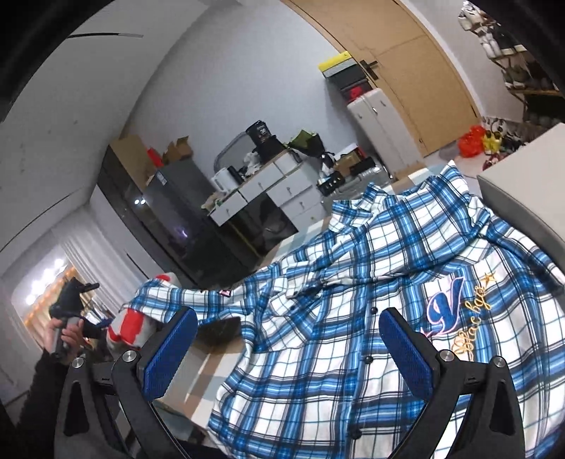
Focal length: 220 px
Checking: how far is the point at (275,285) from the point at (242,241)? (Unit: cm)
roughly 164.6 cm
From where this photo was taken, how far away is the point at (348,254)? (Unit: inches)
roughly 16.8 in
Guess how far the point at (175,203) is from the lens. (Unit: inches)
roughly 70.5 in
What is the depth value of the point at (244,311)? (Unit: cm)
roughly 41.8 cm
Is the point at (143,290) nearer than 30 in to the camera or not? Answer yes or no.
yes
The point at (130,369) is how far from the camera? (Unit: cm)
roughly 5.3 cm
